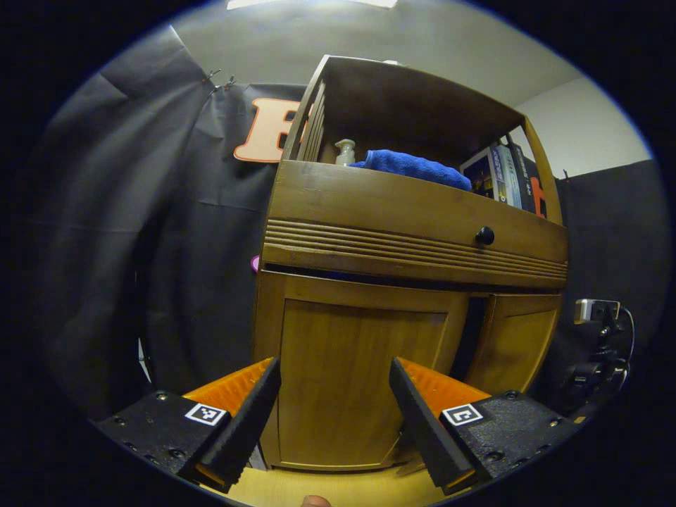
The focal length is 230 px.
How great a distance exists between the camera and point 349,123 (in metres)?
0.640

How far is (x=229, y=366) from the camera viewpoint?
62.5 cm

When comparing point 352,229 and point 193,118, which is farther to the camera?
point 193,118

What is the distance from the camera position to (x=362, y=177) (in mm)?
261

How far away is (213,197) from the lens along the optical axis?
0.602 meters

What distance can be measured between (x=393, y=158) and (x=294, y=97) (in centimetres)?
68.2

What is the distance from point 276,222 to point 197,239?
1.598 feet

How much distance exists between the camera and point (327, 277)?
0.246 m

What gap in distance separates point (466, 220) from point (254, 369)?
0.989 ft

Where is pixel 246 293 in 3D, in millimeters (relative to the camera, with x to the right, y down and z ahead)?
(-289, 143, 664)

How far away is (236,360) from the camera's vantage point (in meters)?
0.644

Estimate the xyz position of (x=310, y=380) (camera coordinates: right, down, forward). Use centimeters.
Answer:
(-3.4, 18.1, 24.0)

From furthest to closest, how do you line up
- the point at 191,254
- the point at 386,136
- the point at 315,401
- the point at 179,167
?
the point at 386,136 → the point at 191,254 → the point at 179,167 → the point at 315,401

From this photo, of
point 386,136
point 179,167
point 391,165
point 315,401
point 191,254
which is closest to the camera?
point 315,401

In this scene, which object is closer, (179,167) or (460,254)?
(460,254)

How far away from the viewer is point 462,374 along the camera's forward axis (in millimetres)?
265

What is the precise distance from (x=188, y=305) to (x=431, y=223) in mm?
667

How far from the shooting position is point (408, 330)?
25.6 cm

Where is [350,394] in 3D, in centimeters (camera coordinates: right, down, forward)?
(1.7, 21.3, 24.5)

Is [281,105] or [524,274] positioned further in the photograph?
[281,105]

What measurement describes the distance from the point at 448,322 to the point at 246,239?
60.9 cm

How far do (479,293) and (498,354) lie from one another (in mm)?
134

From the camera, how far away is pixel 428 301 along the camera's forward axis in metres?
0.256
